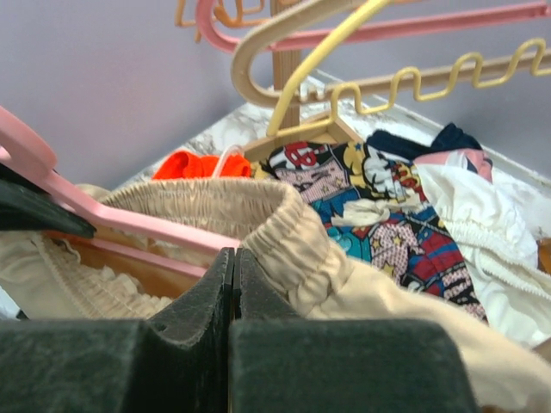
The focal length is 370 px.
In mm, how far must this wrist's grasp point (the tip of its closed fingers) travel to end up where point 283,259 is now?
23

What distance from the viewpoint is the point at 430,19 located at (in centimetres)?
37.4

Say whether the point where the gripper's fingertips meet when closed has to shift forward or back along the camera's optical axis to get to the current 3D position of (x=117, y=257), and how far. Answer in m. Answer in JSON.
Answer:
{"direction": "forward", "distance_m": 0.077}

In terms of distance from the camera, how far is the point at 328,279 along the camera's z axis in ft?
0.546

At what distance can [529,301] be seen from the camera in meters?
0.464

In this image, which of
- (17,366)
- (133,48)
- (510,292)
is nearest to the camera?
(17,366)

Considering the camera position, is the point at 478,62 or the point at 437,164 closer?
the point at 478,62

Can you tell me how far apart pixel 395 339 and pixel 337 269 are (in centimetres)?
13.5

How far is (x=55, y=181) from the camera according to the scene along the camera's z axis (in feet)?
0.522

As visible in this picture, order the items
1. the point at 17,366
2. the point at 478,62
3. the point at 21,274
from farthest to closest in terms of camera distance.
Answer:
the point at 478,62 > the point at 21,274 > the point at 17,366

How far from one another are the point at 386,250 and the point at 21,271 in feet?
1.430

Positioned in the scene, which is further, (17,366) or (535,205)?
(535,205)

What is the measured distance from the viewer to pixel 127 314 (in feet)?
0.717

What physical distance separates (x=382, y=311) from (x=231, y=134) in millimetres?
734

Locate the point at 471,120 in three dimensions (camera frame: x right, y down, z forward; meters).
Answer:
(0.388, -0.172, 0.766)

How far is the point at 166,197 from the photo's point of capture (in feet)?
0.801

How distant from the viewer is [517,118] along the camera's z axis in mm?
699

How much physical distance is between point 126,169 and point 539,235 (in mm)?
800

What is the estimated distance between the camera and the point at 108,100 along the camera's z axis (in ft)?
2.275

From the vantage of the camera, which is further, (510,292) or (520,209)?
(520,209)

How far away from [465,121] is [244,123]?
0.464 meters

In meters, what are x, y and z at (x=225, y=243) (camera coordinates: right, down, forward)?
(-0.024, 0.018, 0.174)

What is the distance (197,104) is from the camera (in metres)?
0.860

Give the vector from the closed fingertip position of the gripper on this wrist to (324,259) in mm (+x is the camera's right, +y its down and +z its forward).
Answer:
(36, 4, 19)

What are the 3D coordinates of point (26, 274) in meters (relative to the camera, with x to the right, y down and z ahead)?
(-0.163, 0.045, 0.233)

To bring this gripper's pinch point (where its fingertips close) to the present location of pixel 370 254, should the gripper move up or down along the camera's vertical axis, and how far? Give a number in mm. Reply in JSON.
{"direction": "down", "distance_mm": 48}

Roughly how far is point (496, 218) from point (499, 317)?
129mm
